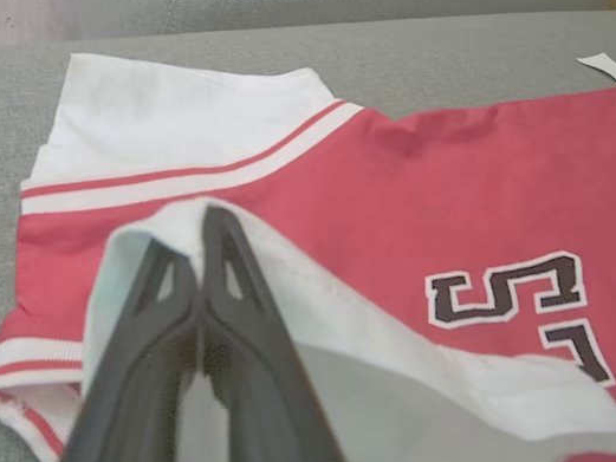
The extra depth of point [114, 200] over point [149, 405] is 14.2 centimeters.
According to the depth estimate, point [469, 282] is 22.8 centimeters from the camera.
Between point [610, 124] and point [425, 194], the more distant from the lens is point [610, 124].
